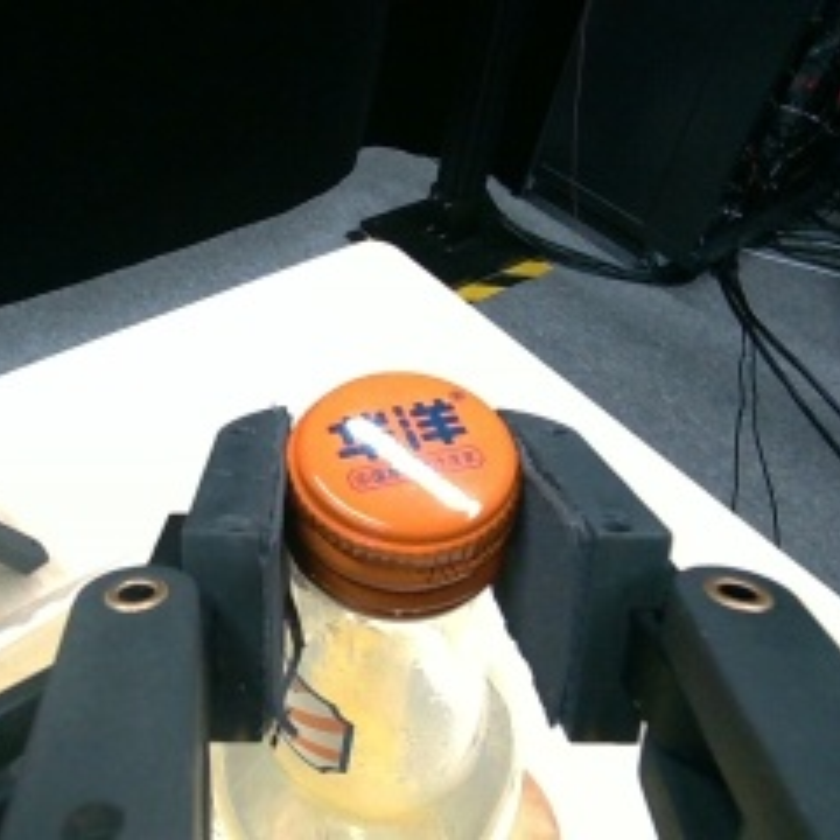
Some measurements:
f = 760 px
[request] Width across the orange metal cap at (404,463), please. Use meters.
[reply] 0.025 m.
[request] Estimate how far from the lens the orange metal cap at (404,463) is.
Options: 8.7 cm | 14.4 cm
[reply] 8.7 cm
